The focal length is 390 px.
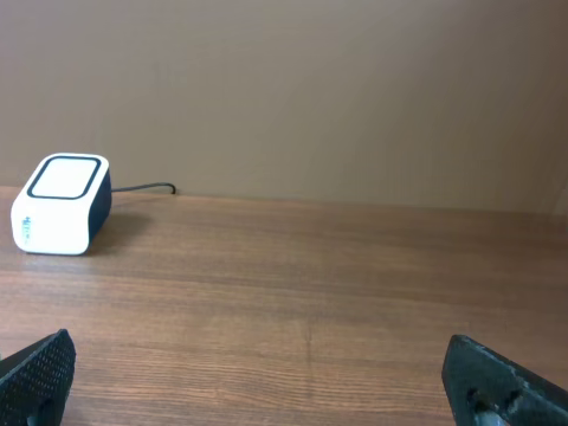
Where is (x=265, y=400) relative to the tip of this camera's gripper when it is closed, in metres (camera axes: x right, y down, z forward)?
(-0.008, 0.110, 0.199)

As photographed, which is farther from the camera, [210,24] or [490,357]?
[210,24]

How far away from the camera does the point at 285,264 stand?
46.9cm

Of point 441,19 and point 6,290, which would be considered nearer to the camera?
point 6,290

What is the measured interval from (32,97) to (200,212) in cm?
30.2

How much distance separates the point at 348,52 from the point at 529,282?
1.239ft

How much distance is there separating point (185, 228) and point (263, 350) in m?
0.242

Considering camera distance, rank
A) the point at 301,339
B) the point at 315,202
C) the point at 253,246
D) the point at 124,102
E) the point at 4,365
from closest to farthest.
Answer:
the point at 4,365 → the point at 301,339 → the point at 253,246 → the point at 124,102 → the point at 315,202

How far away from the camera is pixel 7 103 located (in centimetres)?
54.4

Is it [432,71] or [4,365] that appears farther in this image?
[432,71]

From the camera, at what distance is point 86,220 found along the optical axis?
0.428m

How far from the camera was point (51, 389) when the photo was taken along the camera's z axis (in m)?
0.082

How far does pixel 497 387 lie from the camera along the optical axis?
0.253 ft

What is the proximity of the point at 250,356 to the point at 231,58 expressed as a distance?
40.3cm

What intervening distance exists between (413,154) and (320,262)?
26.2 centimetres

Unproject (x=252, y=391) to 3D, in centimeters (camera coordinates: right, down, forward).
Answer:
(-2.5, 14.0, 30.0)

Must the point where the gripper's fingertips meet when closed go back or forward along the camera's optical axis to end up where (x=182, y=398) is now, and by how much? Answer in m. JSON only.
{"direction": "forward", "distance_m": 0.193}

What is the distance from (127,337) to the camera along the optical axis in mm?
335

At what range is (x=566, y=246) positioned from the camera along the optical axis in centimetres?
58.0

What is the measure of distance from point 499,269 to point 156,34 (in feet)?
1.808

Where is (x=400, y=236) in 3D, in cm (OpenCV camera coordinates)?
(16.6, 3.3, 56.4)

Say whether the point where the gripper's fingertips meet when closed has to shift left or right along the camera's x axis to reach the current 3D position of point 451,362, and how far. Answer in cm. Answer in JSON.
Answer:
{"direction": "right", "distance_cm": 4.7}

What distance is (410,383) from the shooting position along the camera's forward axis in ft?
1.064

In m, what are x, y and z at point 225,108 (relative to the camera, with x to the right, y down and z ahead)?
(-0.088, -0.156, 0.569)

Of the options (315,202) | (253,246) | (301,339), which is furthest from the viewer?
(315,202)

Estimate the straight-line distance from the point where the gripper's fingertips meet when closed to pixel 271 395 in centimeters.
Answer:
23.1

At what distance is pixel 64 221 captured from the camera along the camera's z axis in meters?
0.422
